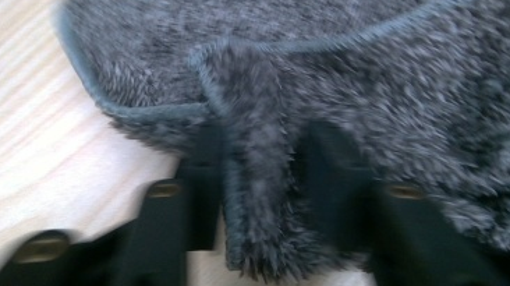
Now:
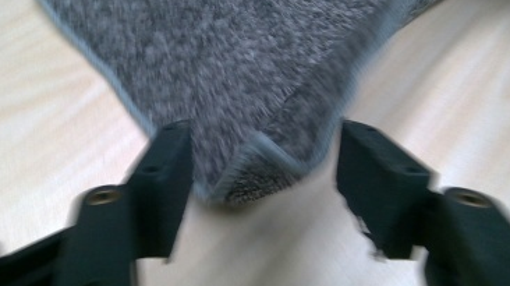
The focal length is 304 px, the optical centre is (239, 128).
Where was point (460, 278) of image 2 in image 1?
on the gripper
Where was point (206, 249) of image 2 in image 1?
out of view
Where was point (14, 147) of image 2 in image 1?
out of view
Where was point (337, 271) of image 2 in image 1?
out of view
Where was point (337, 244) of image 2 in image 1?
out of view
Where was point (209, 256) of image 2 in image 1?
out of view
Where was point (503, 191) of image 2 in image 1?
out of view
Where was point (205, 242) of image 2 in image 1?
out of view
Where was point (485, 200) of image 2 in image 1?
on the gripper
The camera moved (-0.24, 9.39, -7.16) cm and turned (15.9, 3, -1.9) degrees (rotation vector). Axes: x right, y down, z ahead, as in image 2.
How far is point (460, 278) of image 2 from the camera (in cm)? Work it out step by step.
Match in image 1: it moves with the camera, so can't triangulate
Estimated depth ≈ 5.4 cm
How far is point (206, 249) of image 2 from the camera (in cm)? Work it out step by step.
Match in image 1: out of view, so can't triangulate
Estimated depth ≈ 12.8 cm
